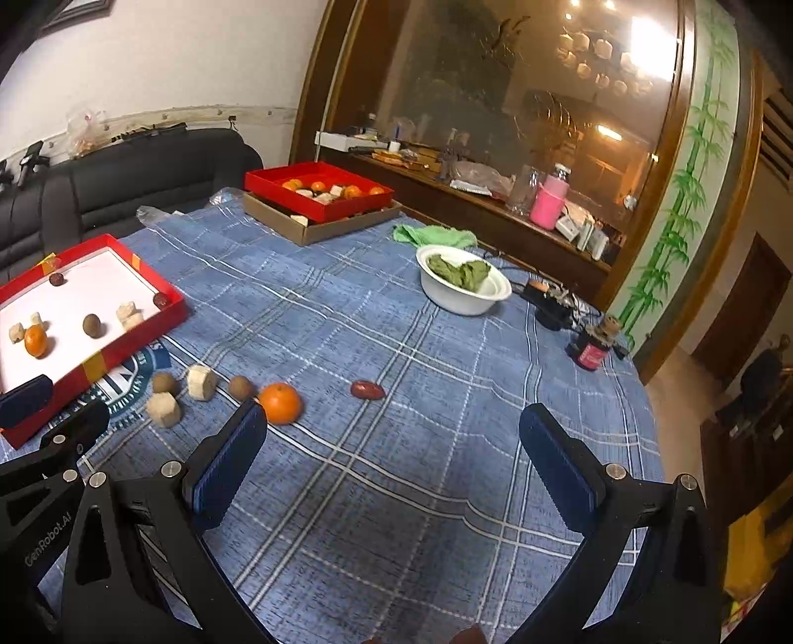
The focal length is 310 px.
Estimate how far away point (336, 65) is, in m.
1.100
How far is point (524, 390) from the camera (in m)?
0.333
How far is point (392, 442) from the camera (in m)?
0.243
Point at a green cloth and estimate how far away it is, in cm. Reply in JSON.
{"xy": [434, 236], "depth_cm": 60.1}
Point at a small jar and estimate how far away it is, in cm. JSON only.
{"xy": [593, 349], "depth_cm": 38.8}
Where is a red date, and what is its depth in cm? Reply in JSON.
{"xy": [368, 390], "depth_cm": 27.0}
